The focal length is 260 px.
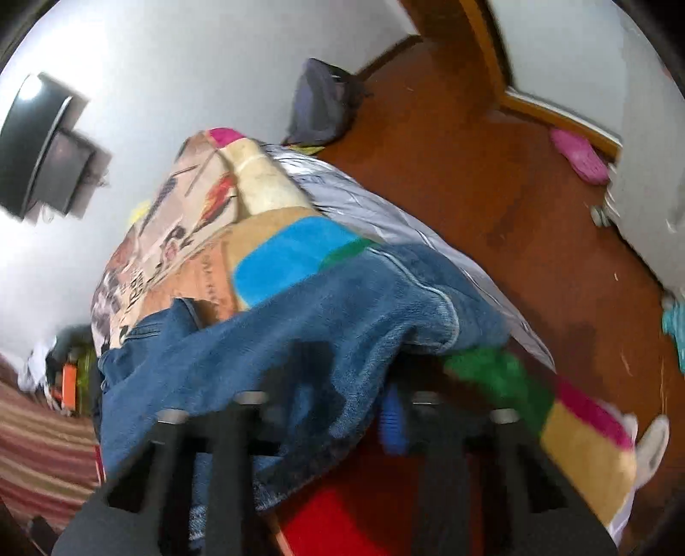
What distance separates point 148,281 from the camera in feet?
1.724

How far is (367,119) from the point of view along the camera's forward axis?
3.551 ft

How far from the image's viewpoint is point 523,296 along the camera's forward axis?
51.4 cm

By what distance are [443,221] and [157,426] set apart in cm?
78.1

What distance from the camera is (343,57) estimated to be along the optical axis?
114.7cm

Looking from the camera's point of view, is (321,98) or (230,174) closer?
(230,174)

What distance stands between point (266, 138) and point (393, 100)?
0.728 m

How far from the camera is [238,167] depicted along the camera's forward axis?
51.4cm

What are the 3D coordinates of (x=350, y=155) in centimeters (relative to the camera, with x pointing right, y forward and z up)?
(7.3, 103.8, 55.2)

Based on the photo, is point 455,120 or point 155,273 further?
point 455,120

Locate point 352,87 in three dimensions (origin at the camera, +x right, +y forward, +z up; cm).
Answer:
(9.6, 107.7, 100.6)

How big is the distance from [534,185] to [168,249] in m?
0.978

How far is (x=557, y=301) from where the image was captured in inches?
18.00

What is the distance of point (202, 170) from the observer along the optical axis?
53.9 centimetres

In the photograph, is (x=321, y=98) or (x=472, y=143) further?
(x=321, y=98)

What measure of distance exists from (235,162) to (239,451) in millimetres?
605

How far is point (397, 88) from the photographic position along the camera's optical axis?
3.504ft
